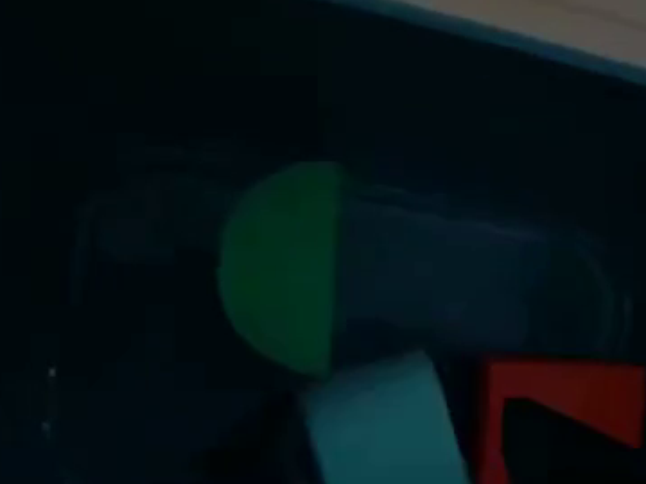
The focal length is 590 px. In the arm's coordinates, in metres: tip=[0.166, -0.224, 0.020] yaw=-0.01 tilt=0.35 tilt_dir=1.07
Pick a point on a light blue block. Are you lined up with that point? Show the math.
Light blue block: at (379, 429)
Spot straight below the gripper: (401, 409)
Error right in the image ≈ -0.004 m
Error up in the image ≈ -0.003 m
Image right, in the arm's axes = (cos(yaw), sin(yaw)) = (cos(-0.01), sin(-0.01)) = (1.000, -0.010)
Image up, in the arm's axes = (-sin(yaw), cos(yaw)) = (0.010, 1.000)
Move = error right × image right + error up × image up = -0.004 × (1.000, -0.010) + (-0.003) × (0.010, 1.000) = (-0.004, -0.003) m
Goal = tip + move = (0.166, -0.224) + (-0.004, -0.003) = (0.162, -0.227) m
Distance to move = √((-0.004)² + (-0.003)²) = 0.005 m
Lined up (within 0.02 m)? 0.005 < 0.02, so yes
